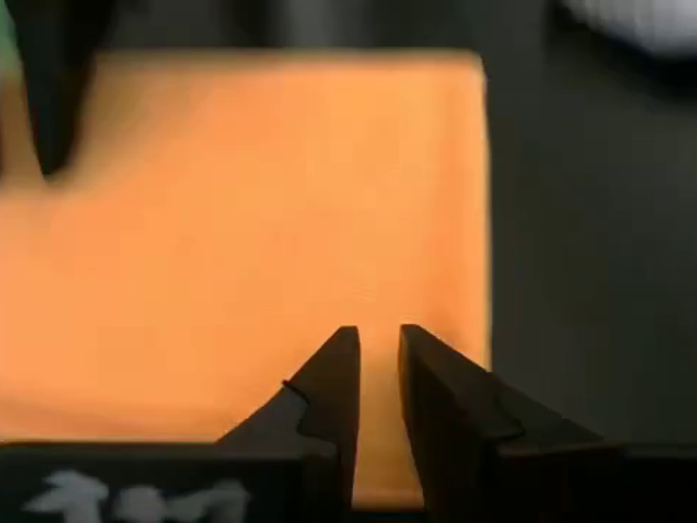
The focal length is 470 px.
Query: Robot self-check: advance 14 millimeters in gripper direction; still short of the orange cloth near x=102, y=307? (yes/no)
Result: yes
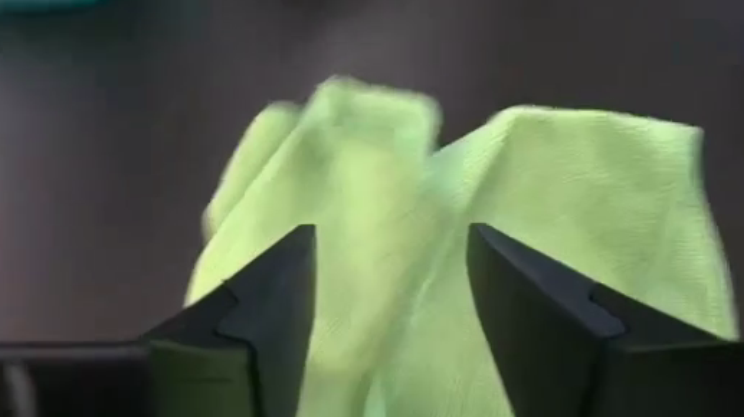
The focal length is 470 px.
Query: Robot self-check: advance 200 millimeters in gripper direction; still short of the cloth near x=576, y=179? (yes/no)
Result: no
